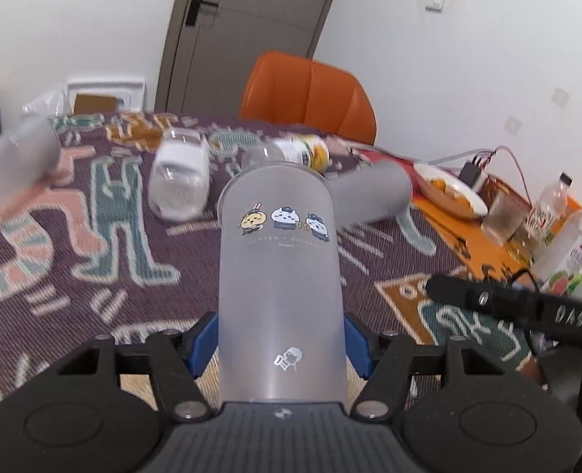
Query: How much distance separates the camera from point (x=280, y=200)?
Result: 6 in
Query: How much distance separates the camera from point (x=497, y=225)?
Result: 23 in
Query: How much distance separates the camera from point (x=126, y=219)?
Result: 11 in
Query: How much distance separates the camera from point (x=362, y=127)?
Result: 38 in
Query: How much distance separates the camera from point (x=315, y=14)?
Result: 60 in
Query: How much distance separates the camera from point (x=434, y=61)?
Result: 39 in
